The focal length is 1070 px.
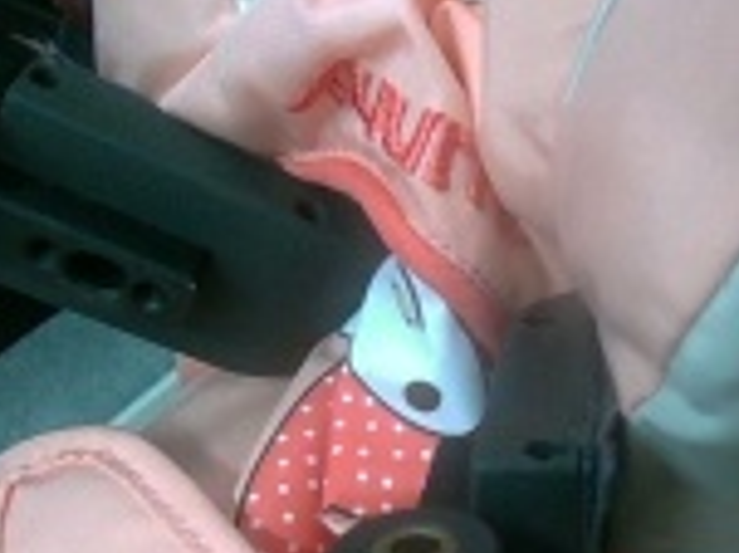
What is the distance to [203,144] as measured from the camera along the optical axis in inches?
3.94

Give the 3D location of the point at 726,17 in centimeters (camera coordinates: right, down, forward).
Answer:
(2.4, -1.7, 6.9)

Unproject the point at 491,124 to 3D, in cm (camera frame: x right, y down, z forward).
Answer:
(1.0, -1.2, 8.7)

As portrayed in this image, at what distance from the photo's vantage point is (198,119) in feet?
0.343

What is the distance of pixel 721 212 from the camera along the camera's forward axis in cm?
7.1

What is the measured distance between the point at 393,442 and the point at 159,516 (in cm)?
2.0

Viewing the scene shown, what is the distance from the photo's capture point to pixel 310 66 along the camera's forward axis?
9.9 cm

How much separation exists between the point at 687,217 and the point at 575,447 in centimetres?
1.8

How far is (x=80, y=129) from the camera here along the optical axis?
10.6cm

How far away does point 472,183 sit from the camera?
9.2cm

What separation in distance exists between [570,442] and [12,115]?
6.2 centimetres

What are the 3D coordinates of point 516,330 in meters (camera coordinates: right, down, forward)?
(0.012, 0.005, 0.089)

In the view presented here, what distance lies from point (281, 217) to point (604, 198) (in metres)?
0.028

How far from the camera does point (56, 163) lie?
4.25 inches

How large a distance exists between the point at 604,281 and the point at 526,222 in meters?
0.010

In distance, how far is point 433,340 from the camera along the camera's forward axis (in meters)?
0.092

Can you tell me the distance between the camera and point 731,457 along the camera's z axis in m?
0.079
